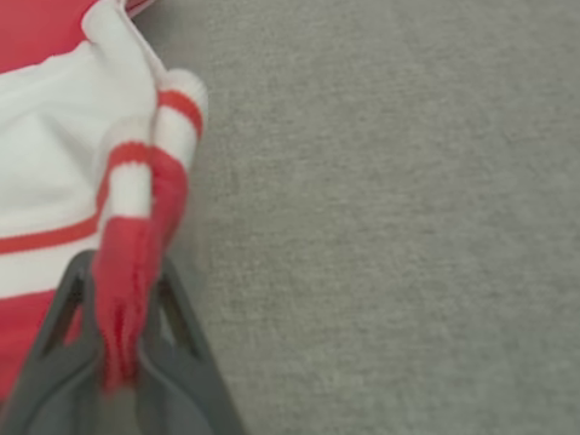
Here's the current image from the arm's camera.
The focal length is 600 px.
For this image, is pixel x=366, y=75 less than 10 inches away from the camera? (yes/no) yes
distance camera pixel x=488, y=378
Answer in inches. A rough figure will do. 5 inches
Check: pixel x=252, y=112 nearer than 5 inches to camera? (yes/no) no
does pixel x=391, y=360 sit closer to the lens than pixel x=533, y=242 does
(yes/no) yes
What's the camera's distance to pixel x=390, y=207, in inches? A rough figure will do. 6 inches
